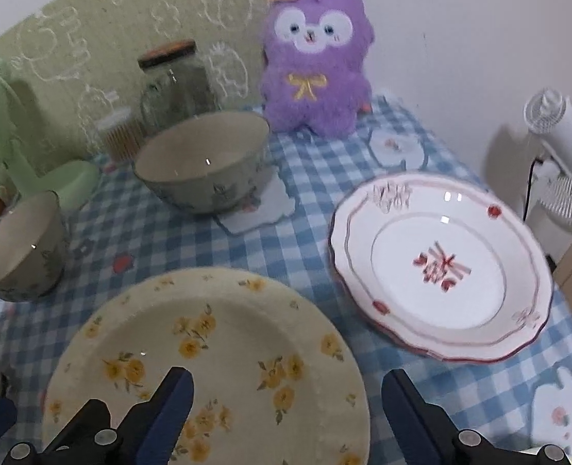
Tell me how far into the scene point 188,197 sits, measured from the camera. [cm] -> 24.4 centimetres
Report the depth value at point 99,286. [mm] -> 255 millimetres
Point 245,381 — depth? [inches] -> 6.9 inches
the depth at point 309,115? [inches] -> 14.3 inches
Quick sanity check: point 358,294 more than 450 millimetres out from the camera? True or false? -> false
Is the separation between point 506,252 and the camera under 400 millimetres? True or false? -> true
